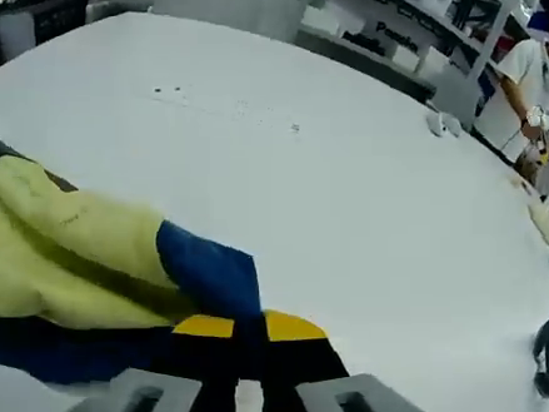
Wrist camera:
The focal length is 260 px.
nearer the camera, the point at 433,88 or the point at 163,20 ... The point at 163,20.
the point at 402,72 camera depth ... 1.7 m.
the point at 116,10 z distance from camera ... 1.5 m.
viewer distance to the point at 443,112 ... 1.7 m.
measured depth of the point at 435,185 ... 0.4 m.
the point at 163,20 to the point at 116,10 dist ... 1.6 m.
